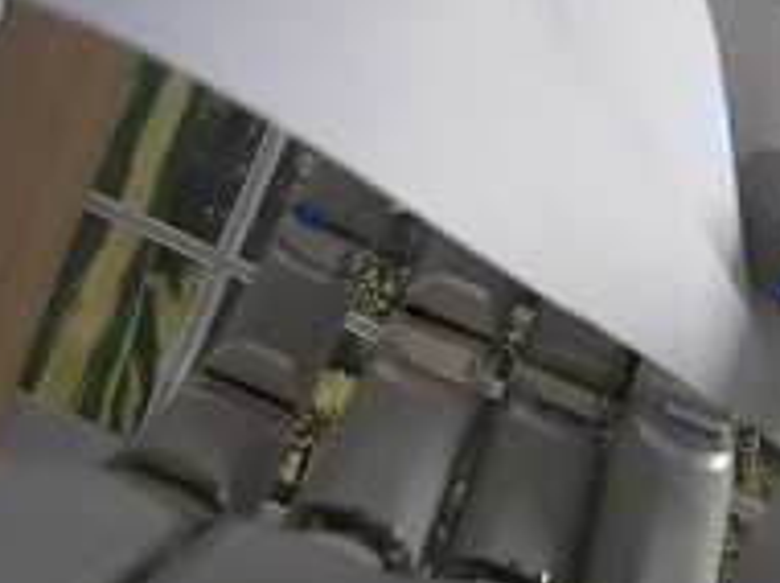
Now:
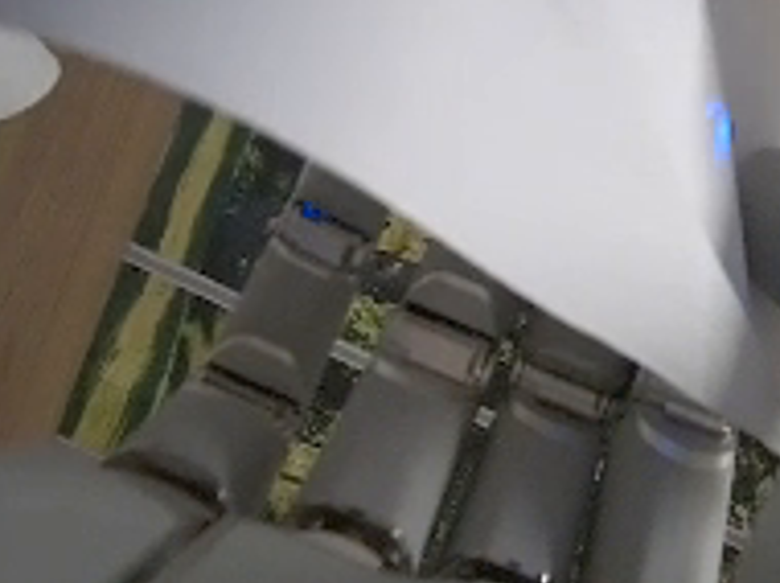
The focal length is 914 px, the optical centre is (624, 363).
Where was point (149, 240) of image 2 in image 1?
[111, 189]
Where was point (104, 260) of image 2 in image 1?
[64, 211]
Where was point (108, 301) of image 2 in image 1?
[68, 251]
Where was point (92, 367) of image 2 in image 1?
[53, 319]
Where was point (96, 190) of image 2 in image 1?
[53, 132]
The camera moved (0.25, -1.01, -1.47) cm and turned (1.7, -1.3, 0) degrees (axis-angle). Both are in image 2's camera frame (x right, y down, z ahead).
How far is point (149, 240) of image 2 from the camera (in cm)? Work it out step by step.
Match in image 1: (111, 189)
Lens distortion: small, but non-square pixels can throw off triangulation
Depth by eye ≈ 59.3 cm
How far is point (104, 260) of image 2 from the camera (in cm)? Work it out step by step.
Match in image 1: (64, 211)
Lens distortion: small, but non-square pixels can throw off triangulation
Depth by eye ≈ 56.7 cm
